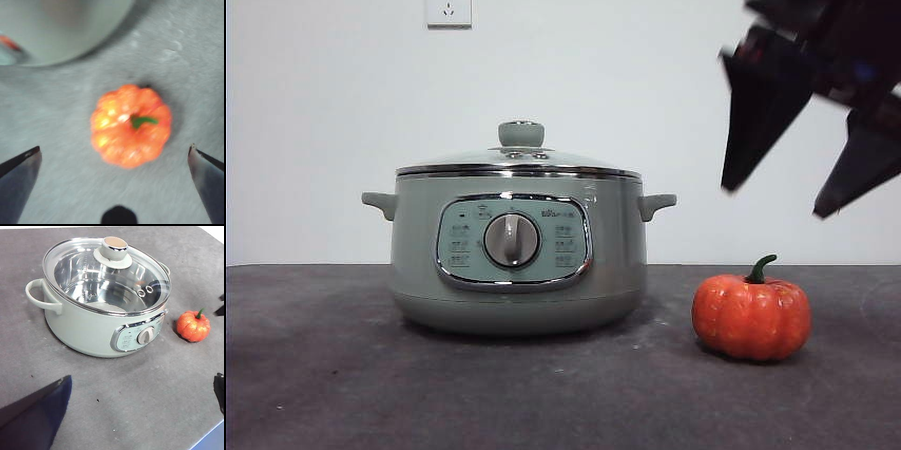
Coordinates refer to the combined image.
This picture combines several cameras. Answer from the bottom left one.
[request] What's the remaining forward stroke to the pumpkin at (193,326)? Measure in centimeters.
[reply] 36.5 cm.
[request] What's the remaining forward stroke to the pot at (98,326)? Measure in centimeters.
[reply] 21.8 cm.
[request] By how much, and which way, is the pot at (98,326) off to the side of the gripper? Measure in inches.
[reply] Left: 2.9 in.
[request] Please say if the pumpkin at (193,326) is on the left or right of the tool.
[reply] Right.
